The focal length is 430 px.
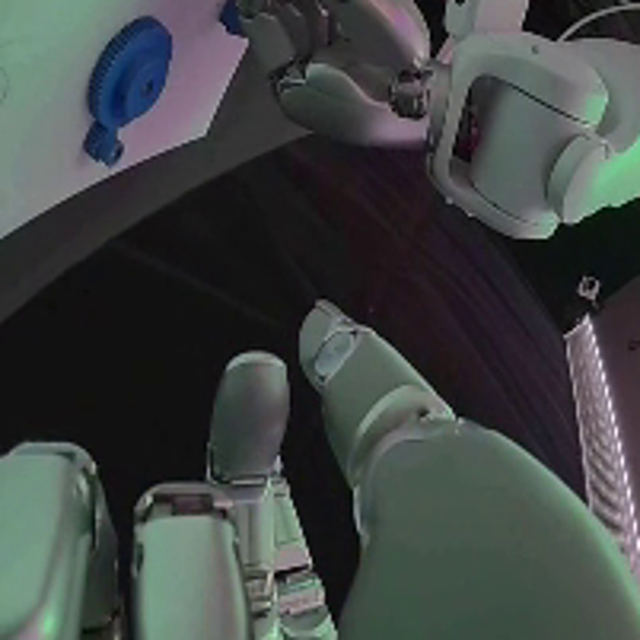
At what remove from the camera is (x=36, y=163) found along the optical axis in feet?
0.770

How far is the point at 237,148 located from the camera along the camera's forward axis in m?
0.585

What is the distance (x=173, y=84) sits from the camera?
1.050ft

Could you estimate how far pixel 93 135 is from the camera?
0.864 ft

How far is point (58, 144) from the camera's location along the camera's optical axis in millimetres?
244

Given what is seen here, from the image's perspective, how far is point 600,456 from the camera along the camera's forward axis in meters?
1.895

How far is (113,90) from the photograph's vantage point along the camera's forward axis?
24.3 cm

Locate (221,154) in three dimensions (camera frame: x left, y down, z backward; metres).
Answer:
(0.124, -0.172, -0.549)

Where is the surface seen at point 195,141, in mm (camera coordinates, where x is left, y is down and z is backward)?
(135, -161, -468)

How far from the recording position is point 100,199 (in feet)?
1.185

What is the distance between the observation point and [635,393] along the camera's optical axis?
1962 millimetres

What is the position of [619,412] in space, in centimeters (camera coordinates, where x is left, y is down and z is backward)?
(-162.1, 30.6, -197.3)

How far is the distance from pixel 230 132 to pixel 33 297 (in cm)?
28.5
